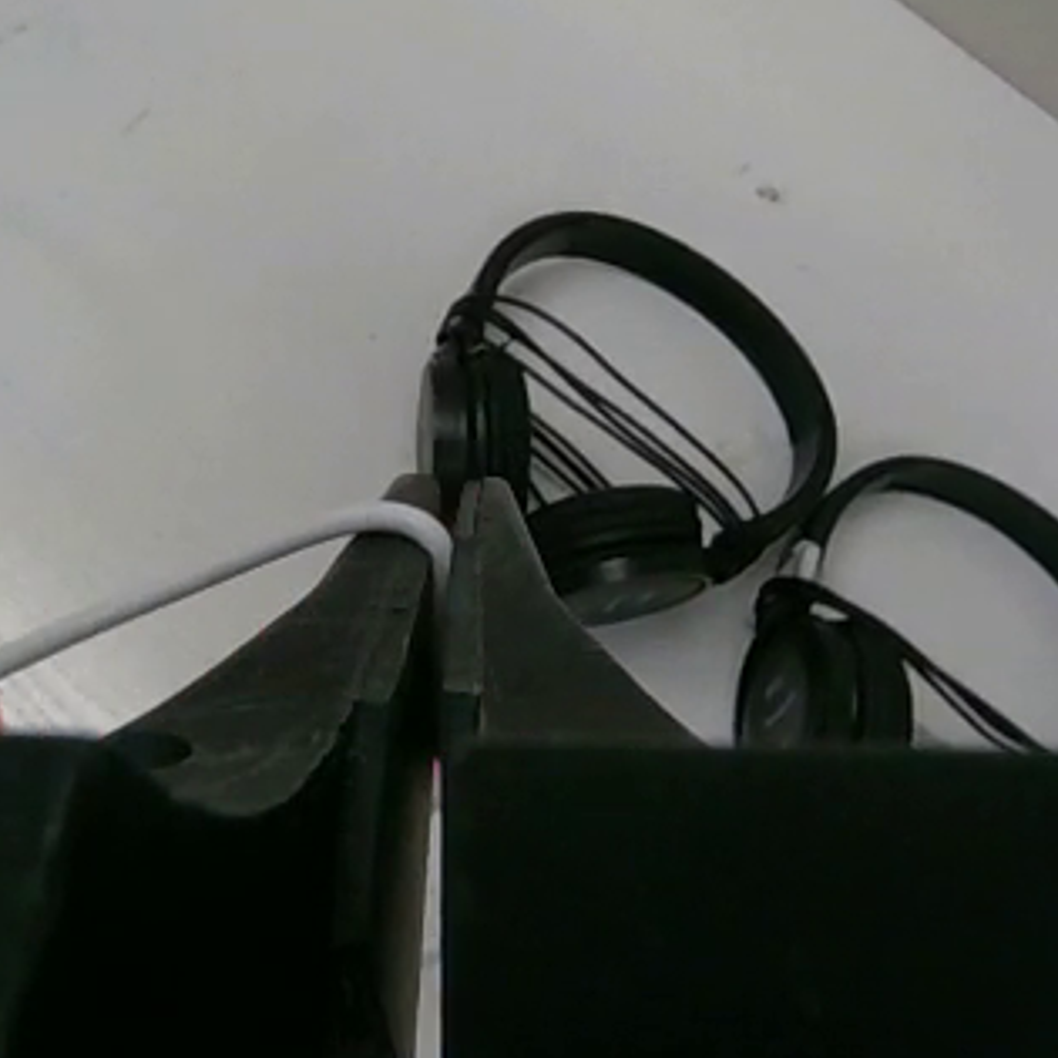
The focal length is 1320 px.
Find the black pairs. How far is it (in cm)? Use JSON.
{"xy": [616, 539], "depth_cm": 41.3}
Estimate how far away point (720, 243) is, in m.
0.55
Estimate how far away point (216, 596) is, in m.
0.44
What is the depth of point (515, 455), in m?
0.42
